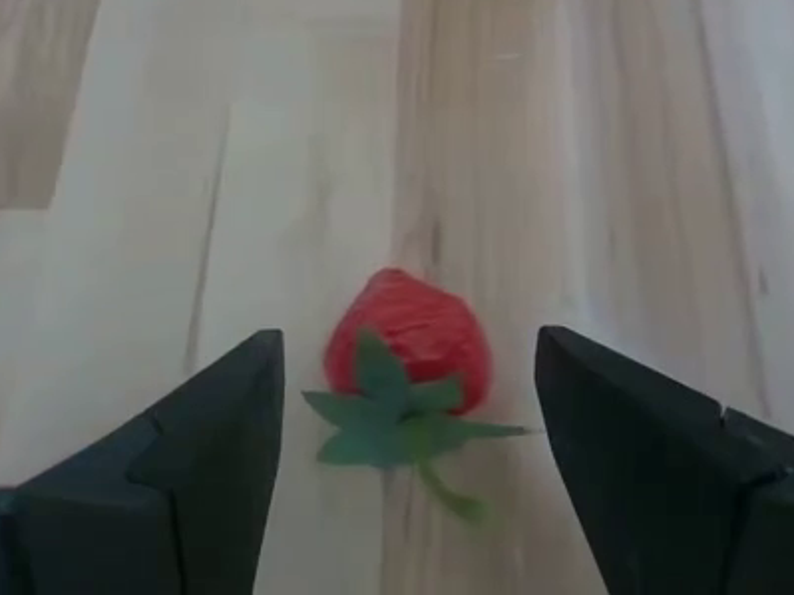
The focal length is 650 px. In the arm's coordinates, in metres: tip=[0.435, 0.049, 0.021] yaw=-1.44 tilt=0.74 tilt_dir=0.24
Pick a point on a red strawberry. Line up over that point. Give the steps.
Red strawberry: pixel (406, 347)
Going straight down, the gripper lands at: (414, 357)
Offset right in the picture ≈ -0.001 m
Offset up in the picture ≈ 0.001 m
Picture right, in the arm's axes = (cos(yaw), sin(yaw)) = (cos(-1.44), sin(-1.44)) = (0.130, -0.991)
Picture up, in the arm's axes = (-sin(yaw), cos(yaw)) = (0.991, 0.130)
Move = offset right × picture right + offset up × picture up = -0.001 × (0.130, -0.991) + 0.001 × (0.991, 0.130) = (0.001, 0.001) m
Target = tip + move = (0.435, 0.049) + (0.001, 0.001) = (0.436, 0.050) m
Length of the move = √(0.001² + 0.001²) = 0.001 m
Lined up already (within 0.02 m)? 0.001 < 0.02, so yes
